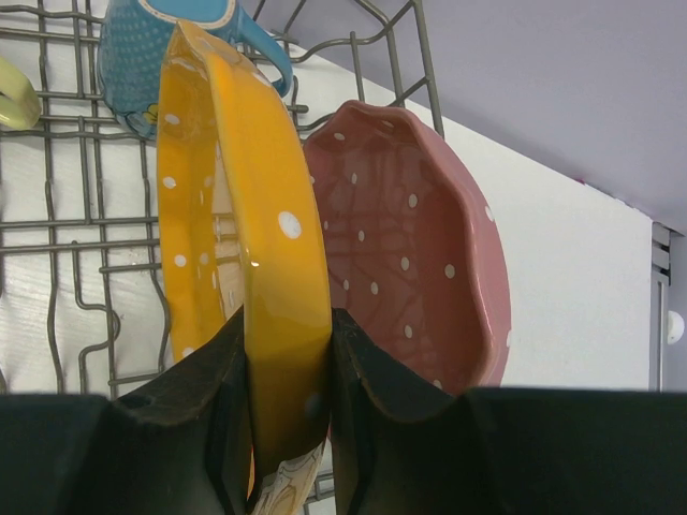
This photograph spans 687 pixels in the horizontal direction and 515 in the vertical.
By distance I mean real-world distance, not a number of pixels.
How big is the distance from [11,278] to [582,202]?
0.510 meters

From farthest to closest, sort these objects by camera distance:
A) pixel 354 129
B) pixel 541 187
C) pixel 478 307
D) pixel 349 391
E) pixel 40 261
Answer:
pixel 541 187
pixel 40 261
pixel 354 129
pixel 478 307
pixel 349 391

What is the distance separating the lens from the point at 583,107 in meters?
0.404

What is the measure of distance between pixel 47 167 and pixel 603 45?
0.380 metres

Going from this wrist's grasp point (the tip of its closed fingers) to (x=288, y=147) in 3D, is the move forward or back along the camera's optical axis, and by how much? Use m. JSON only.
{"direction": "back", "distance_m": 0.032}

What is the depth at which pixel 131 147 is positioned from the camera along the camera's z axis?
302mm

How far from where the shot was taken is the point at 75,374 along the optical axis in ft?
0.874

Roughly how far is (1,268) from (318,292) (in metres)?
0.247

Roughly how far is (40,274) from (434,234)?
0.232m

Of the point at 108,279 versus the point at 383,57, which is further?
the point at 383,57

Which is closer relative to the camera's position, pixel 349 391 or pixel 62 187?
pixel 349 391

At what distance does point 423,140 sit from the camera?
0.617ft

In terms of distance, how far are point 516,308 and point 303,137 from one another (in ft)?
0.810

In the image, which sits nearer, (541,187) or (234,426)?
(234,426)

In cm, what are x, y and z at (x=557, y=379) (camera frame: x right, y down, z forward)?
(19.7, 11.3, 44.9)

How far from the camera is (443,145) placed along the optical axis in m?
0.196

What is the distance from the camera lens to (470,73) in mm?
384

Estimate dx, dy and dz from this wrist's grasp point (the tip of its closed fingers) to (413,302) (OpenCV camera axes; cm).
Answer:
(4.9, 0.3, 7.4)

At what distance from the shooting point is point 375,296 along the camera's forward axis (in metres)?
0.257

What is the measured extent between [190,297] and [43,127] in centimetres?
15.0

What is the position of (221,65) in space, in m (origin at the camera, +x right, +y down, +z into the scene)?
(-0.032, -0.050, 0.118)

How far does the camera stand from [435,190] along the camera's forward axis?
19.3 centimetres

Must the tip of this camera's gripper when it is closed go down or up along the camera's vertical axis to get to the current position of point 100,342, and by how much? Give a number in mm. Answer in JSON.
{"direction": "down", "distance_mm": 35}

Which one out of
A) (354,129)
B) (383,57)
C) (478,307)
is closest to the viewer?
(478,307)

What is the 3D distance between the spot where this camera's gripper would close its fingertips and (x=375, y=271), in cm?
11.3

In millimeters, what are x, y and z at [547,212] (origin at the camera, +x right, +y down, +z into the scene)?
(200, -44, 476)

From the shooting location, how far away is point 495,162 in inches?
17.92
